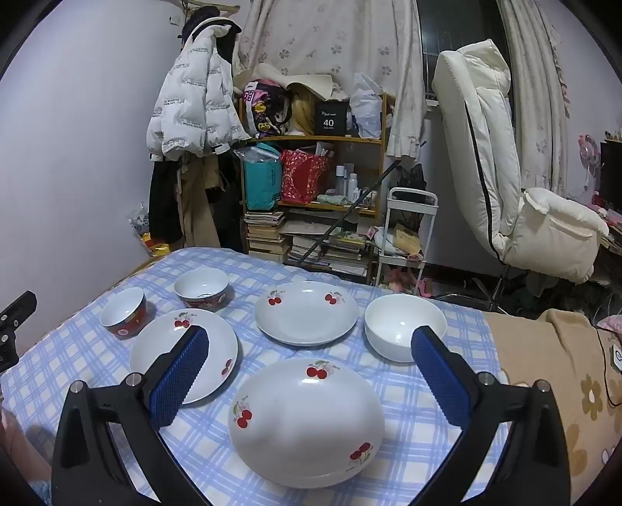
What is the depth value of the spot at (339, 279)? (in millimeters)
573 millimeters
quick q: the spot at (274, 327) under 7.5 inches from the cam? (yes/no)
no
